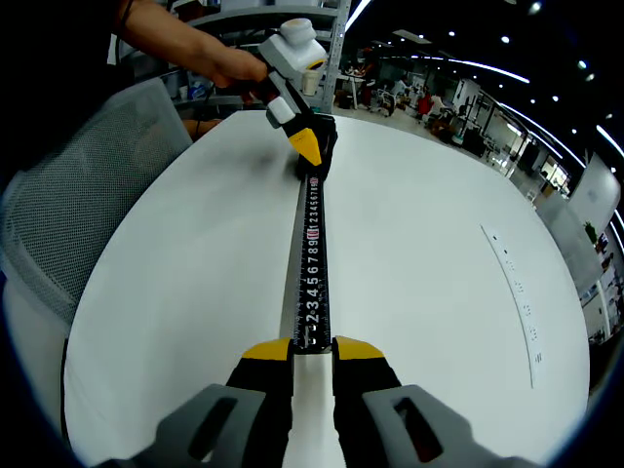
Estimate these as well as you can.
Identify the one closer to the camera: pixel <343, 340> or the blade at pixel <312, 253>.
Pixel <343, 340>.
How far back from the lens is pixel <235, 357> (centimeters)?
13.0 cm.
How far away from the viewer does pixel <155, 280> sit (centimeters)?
15.4 cm.
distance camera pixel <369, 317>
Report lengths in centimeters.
16.8 cm.
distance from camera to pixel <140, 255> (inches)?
6.5 in.
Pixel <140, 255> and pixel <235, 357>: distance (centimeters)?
15.7 cm.
